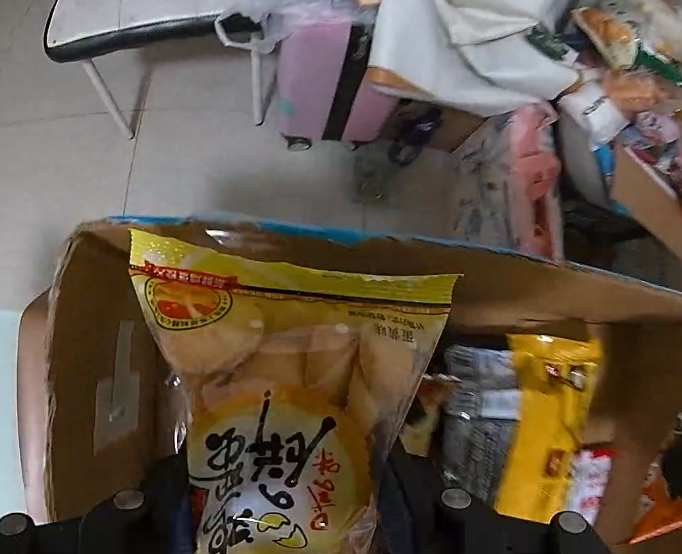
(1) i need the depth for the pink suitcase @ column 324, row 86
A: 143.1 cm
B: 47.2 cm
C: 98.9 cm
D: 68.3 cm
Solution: D
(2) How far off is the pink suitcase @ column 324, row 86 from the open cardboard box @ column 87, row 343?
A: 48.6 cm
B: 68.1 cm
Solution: B
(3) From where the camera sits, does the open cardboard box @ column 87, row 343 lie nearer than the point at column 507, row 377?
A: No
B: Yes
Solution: B
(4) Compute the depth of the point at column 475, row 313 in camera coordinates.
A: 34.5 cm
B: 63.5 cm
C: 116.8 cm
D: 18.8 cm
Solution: D
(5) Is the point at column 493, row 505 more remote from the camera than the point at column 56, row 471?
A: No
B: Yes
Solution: B
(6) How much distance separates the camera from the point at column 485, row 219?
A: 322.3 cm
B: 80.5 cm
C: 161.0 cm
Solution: B
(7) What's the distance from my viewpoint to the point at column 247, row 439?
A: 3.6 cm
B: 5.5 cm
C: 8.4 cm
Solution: C
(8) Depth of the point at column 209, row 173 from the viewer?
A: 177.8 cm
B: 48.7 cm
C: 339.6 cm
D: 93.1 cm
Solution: D
